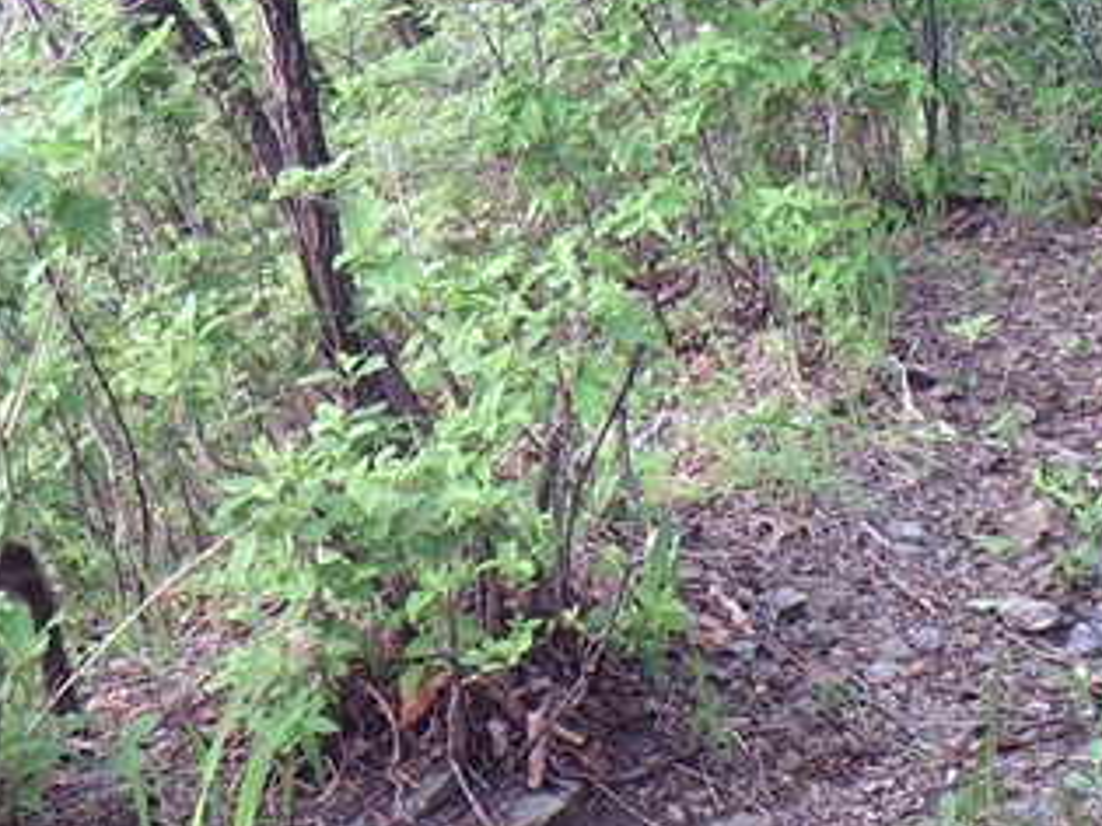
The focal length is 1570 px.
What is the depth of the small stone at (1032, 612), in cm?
392.0
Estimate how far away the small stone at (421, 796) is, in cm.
337.1
